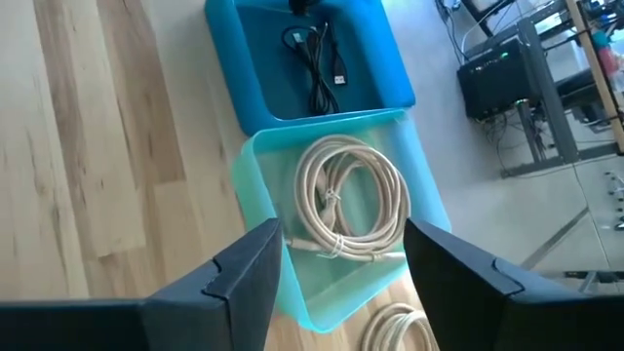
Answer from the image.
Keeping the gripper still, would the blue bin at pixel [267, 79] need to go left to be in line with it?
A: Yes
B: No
B

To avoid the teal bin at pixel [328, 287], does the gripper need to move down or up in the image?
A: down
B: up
B

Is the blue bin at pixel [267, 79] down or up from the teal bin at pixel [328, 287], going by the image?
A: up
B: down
A

